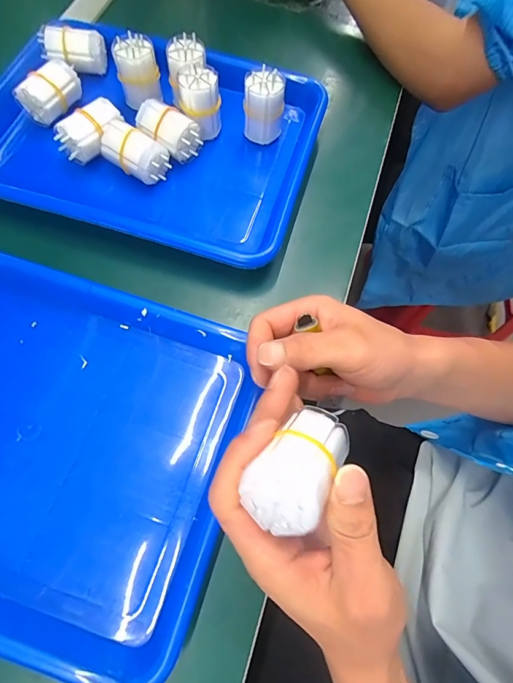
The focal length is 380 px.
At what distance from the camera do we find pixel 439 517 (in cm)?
37.2

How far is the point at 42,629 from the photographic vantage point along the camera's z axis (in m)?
0.25

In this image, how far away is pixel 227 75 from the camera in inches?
16.91

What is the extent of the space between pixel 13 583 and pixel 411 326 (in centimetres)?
93.1

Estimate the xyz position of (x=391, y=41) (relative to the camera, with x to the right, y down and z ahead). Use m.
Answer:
(0.158, -0.351, 0.448)

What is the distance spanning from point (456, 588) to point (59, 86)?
0.60m

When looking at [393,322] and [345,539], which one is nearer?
[345,539]

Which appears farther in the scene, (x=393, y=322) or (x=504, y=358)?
(x=393, y=322)

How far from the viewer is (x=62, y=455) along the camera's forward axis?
0.977 ft

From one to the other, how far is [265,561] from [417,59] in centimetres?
52.1

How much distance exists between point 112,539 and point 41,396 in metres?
0.13

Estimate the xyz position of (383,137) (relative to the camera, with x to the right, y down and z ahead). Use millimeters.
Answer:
(144, -231, 435)

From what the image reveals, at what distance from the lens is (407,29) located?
43.0 centimetres

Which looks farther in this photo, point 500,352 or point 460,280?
point 460,280

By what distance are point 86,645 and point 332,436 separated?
21.2 cm

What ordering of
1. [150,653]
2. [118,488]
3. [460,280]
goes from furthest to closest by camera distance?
[460,280]
[118,488]
[150,653]

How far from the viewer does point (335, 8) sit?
512 mm

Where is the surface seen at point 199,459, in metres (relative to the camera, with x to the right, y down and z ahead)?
(-0.045, 0.092, 0.299)

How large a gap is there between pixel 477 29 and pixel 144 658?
605mm

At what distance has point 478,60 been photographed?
15.46 inches

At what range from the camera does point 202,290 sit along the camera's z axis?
0.36 m

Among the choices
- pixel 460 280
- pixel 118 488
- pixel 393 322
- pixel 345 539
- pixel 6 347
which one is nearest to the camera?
pixel 345 539

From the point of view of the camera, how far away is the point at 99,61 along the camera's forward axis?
41.9 cm
